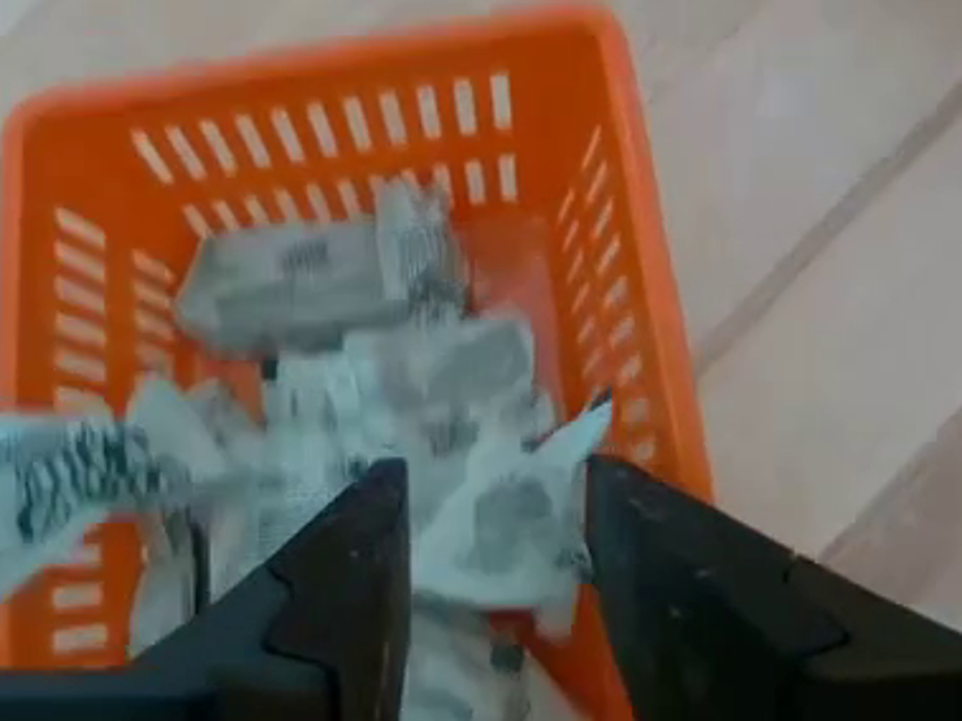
Query: sideways move needed to align with the bin at (597, 280)? (in centimetres) Tell me briefly.
Result: Should be 2.4 cm to the right.
Query: The bin at (597, 280) is how far from the camera? (in centimetres) Tell me briefly.
Result: About 15.6 cm.
Query: How deep is the crumpled packet at (486, 509) relative to the fingertips, in the gripper's pointing direction? (in centimetres) Answer in a sentence.
Result: That'd be 2.8 cm.
